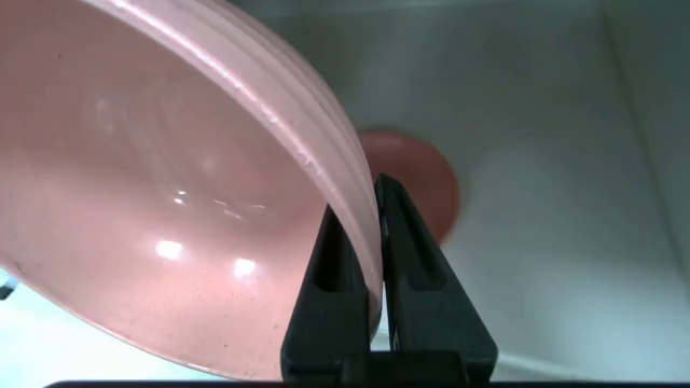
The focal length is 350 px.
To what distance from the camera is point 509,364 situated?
0.215 meters

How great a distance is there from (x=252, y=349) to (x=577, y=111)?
317 mm

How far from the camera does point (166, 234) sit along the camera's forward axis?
0.544ft

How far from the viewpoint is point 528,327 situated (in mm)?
223

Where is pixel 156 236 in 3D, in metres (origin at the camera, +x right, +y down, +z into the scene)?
(-0.088, 0.018, 0.166)

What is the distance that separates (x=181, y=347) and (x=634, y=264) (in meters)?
0.269

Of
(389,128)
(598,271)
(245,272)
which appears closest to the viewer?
(245,272)

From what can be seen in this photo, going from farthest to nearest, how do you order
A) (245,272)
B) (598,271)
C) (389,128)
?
(389,128)
(598,271)
(245,272)

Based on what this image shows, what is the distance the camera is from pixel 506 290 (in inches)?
9.35

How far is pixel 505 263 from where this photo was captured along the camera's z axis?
24.7 centimetres

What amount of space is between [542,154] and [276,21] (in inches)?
16.38

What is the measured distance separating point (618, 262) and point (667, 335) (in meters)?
0.046

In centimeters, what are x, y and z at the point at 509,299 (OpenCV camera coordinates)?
(10.9, 6.7, 23.4)

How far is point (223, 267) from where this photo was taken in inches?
6.50

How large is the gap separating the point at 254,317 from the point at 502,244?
0.606ft

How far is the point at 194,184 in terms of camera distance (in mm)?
161

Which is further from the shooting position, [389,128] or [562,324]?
[389,128]

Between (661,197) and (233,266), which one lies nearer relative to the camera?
(233,266)

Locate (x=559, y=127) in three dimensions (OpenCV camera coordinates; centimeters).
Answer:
(18.2, -5.9, 29.9)

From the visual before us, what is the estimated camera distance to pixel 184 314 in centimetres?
15.8

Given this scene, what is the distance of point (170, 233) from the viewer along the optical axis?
166 mm

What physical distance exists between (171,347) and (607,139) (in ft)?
1.085
